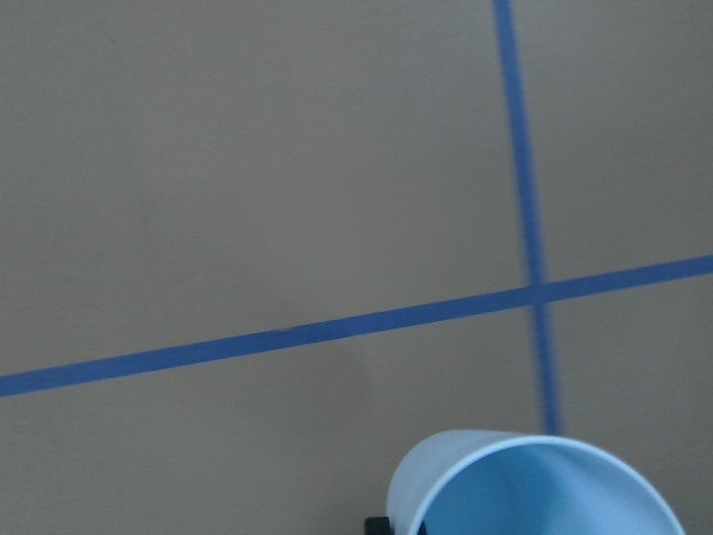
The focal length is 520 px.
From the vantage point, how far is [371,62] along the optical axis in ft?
1.047

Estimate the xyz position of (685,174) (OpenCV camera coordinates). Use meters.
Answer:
(0.220, -0.064, 0.344)

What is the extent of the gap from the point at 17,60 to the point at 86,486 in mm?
255

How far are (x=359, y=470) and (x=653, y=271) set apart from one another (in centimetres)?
23.3

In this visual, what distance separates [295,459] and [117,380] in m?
0.118

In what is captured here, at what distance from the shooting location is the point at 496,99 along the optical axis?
32.8 centimetres

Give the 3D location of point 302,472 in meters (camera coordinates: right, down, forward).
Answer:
(-0.034, 0.127, 0.323)

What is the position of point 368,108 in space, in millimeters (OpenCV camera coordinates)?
(7, -100, 320)

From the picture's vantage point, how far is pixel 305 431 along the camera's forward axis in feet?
1.057

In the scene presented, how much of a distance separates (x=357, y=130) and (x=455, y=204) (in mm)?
77

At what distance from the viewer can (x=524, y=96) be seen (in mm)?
330

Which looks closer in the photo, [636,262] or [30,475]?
[30,475]

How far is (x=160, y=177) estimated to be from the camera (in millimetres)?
309

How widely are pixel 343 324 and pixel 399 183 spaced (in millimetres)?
95

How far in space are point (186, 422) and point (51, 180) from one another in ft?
0.540

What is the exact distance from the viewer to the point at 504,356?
33.3 centimetres

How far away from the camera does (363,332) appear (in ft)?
1.059

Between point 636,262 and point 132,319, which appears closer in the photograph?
point 132,319

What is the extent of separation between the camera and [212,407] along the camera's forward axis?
31.5 cm

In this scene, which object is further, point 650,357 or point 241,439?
point 650,357

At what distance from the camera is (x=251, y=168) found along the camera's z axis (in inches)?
12.34
